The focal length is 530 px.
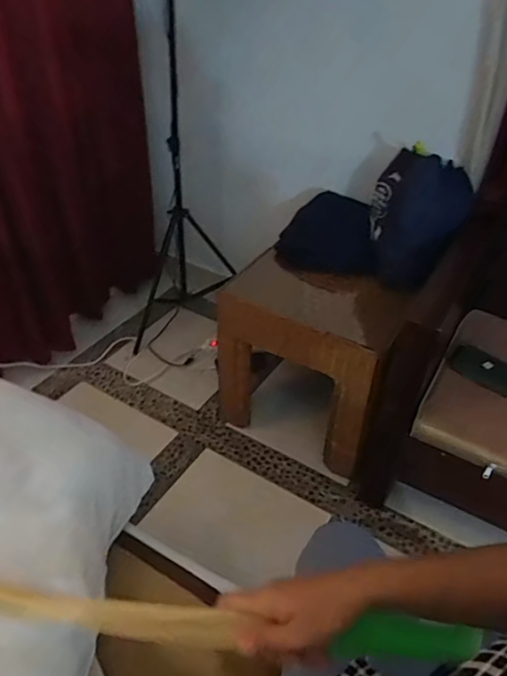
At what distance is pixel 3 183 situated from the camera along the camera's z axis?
154.0 centimetres

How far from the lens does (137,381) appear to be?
1.756 metres

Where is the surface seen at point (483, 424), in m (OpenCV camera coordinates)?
(0.493, 0.186, 1.133)

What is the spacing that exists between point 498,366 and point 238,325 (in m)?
0.619

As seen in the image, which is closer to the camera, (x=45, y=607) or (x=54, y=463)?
(x=45, y=607)

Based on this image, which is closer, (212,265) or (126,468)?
(126,468)

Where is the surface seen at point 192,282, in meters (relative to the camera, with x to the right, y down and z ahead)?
(-0.257, -0.234, 2.228)

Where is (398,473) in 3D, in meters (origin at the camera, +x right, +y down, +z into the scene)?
(0.347, 0.326, 1.270)

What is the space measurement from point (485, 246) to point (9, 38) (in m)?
1.401

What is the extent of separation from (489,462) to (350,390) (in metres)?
0.357

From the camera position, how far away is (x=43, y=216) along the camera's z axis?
67.62 inches

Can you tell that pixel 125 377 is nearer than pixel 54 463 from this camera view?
No

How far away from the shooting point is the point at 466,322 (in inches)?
55.79

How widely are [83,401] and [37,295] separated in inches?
16.35

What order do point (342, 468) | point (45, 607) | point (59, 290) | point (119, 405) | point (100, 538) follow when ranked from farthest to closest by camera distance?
1. point (59, 290)
2. point (119, 405)
3. point (342, 468)
4. point (100, 538)
5. point (45, 607)

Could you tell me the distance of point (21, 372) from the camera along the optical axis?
1.741 m

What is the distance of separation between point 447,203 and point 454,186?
0.144ft

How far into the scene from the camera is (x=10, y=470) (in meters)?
0.561

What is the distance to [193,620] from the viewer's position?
0.459m

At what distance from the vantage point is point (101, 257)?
6.369ft

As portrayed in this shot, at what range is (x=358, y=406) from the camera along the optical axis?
4.341ft

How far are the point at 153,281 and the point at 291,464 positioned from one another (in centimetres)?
96.7

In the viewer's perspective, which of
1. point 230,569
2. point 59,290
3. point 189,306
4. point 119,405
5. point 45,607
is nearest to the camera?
point 45,607
